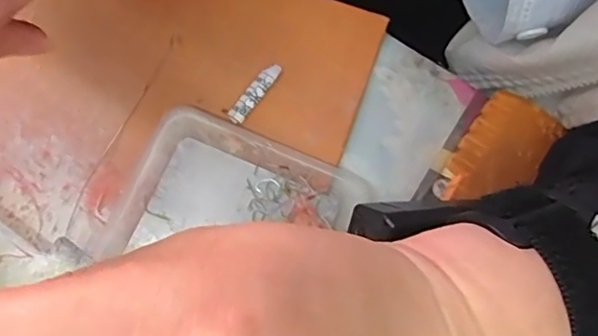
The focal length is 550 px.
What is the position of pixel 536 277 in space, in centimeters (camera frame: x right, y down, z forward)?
(6.7, 3.1, 15.5)

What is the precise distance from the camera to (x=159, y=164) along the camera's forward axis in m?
0.265

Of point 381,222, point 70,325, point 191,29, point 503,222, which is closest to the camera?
point 70,325

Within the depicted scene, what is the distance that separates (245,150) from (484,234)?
13.3cm

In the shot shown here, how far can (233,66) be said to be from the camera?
281mm

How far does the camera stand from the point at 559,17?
23.1 cm

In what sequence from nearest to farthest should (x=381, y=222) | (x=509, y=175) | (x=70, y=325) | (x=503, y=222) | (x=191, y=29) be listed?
(x=70, y=325) → (x=503, y=222) → (x=381, y=222) → (x=509, y=175) → (x=191, y=29)

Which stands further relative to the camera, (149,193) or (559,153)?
(149,193)

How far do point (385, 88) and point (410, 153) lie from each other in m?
0.036

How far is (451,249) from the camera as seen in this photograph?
162 millimetres

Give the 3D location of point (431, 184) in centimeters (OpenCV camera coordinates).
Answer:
(6.5, 0.8, 26.9)

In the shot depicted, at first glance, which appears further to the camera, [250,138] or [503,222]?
[250,138]

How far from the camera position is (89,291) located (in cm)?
9.5

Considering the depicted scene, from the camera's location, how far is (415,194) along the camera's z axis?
0.885ft

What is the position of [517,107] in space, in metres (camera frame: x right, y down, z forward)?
(0.107, -0.030, 0.269)

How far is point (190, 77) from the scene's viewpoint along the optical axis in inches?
11.04

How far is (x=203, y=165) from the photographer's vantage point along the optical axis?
264mm

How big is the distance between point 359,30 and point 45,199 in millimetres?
176

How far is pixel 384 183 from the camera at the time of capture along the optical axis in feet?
0.881

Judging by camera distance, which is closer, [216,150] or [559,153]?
[559,153]

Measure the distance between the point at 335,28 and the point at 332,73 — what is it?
2.4 cm

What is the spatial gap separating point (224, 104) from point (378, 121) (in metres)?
0.078

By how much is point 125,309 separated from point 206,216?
0.547 feet
